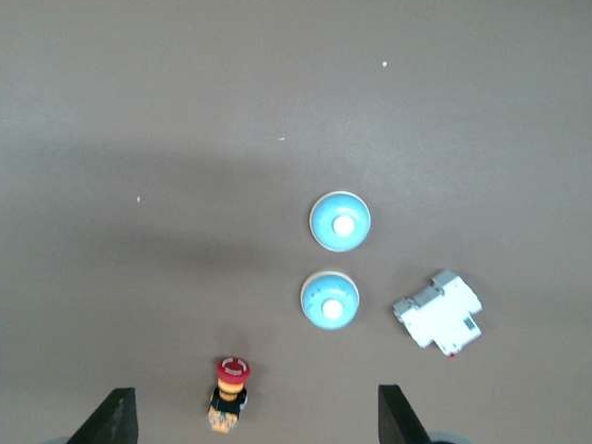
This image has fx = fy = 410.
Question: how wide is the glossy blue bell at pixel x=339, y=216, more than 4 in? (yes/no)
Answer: No.

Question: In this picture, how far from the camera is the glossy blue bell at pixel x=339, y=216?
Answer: I'd estimate 16.5 in.

